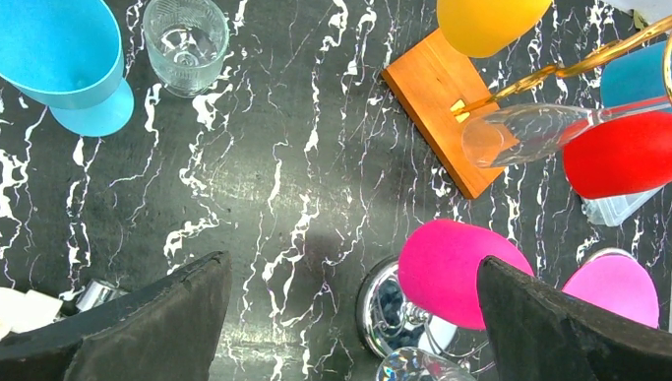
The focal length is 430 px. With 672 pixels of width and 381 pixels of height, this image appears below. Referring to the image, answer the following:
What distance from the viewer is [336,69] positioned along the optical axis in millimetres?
538

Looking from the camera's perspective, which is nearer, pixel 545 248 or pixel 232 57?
pixel 232 57

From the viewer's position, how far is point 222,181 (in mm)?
480

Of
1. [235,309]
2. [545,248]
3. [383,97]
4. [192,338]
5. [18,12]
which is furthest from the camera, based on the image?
[545,248]

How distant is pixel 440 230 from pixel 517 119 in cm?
12.8

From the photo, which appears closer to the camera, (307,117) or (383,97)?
(307,117)

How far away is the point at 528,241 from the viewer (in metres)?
0.627

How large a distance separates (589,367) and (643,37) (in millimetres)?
366

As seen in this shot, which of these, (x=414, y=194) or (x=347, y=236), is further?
(x=414, y=194)

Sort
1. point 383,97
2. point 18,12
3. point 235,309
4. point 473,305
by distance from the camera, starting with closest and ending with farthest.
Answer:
point 473,305 → point 18,12 → point 235,309 → point 383,97

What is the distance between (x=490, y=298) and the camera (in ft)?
0.430

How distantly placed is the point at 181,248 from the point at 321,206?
16.4 centimetres

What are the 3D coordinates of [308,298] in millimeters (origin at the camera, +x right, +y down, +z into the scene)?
(-32, 129, 503)

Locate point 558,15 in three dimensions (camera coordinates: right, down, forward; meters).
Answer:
(0.362, -0.285, 0.682)

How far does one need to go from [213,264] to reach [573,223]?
67.5cm

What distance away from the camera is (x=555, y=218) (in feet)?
2.133

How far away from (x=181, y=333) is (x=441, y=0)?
38.0 cm

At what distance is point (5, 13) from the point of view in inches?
11.86

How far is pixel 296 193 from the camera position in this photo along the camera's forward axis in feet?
1.666

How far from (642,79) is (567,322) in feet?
1.437

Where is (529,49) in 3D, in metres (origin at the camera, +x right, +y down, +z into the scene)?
(0.302, -0.219, 0.654)

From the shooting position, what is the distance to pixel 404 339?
524mm

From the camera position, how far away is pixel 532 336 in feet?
0.324
